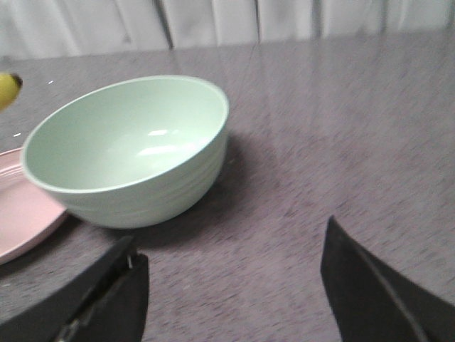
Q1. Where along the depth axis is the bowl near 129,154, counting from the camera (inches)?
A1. Approximately 16.8 in.

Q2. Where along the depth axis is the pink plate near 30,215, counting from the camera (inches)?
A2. Approximately 15.7 in.

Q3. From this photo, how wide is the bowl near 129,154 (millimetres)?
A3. 169 mm or so.

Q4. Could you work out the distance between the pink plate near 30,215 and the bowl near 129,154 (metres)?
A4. Just about 0.126 m.

